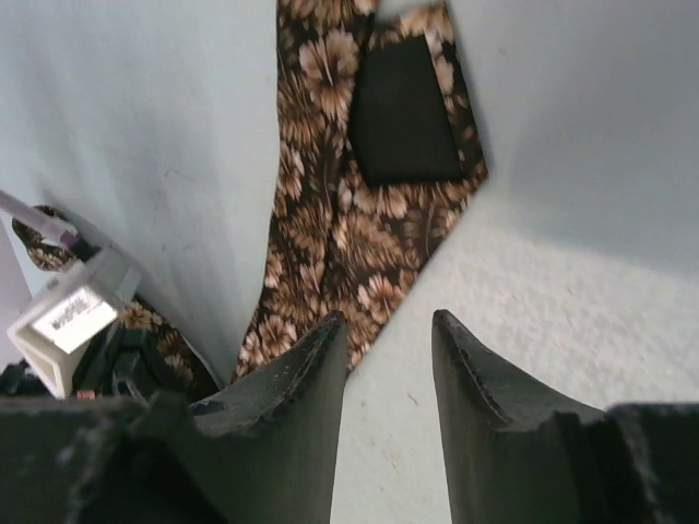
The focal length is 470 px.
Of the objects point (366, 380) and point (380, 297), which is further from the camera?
point (366, 380)

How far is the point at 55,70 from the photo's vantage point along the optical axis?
33.3cm

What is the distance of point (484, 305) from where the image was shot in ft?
0.577

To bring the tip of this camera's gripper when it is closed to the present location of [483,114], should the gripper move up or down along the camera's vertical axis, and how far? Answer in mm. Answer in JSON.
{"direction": "up", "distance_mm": 66}

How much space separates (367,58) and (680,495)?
15.6 cm

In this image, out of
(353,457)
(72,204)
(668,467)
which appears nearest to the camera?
(668,467)

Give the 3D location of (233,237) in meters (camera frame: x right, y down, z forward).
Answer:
(-0.065, -0.014, 0.271)

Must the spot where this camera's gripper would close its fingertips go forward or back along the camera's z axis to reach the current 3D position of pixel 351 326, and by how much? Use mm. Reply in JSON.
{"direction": "forward", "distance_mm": 73}

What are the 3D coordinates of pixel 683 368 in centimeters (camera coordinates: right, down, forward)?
(10.3, 3.3, 13.6)

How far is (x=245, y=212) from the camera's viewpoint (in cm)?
25.3

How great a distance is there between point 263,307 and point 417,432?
0.340 ft

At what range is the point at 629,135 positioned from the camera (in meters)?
0.122

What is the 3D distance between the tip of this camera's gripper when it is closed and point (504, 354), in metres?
0.060

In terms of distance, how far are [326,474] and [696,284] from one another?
0.375 ft

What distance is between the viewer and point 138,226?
345 millimetres

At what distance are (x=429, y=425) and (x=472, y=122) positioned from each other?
5.70 inches

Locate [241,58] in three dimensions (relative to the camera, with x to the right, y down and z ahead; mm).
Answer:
(-47, -89, 210)

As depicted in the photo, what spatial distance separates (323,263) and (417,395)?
3.04 inches

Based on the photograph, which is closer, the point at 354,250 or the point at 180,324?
the point at 354,250

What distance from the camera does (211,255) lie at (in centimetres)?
29.5

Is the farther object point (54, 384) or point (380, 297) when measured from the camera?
point (54, 384)

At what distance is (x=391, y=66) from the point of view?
0.155 m

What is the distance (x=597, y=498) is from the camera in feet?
0.129

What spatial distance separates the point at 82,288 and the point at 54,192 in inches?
9.61

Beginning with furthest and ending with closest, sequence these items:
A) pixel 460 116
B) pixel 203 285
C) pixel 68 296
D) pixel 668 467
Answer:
pixel 203 285 > pixel 68 296 > pixel 460 116 > pixel 668 467

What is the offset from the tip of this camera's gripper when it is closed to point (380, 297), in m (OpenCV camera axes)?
(0.002, -0.003, 0.054)

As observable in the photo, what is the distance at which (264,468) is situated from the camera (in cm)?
6.3
